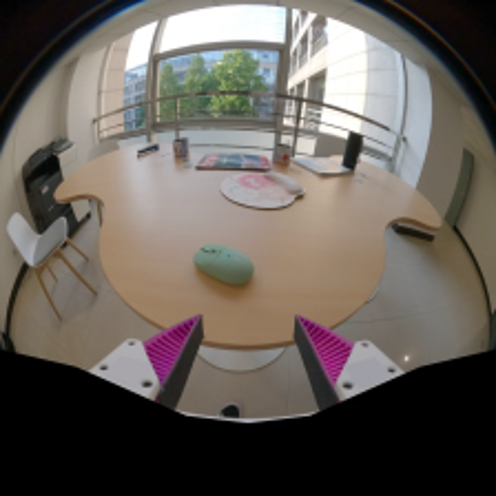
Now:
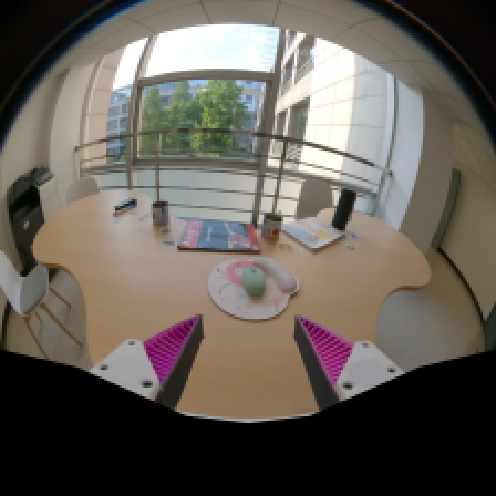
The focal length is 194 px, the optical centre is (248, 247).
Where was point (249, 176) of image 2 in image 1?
[266, 133]
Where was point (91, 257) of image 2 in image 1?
[115, 182]
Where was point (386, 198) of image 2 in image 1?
[401, 161]
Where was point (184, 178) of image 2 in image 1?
[204, 137]
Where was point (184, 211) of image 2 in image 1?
hidden
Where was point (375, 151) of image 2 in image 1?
[389, 118]
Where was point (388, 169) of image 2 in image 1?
[402, 135]
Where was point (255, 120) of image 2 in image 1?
[270, 83]
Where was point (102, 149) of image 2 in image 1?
[120, 118]
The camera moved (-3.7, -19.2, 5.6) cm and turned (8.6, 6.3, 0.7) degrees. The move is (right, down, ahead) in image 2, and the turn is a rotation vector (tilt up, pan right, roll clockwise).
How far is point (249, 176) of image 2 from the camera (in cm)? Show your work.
Same point in image 1: (266, 133)
Lens distortion: too large to triangulate
Estimated depth ≈ 194.6 cm
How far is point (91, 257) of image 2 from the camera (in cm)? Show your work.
Same point in image 1: (115, 182)
Lens distortion: too large to triangulate
Estimated depth ≈ 50.0 cm
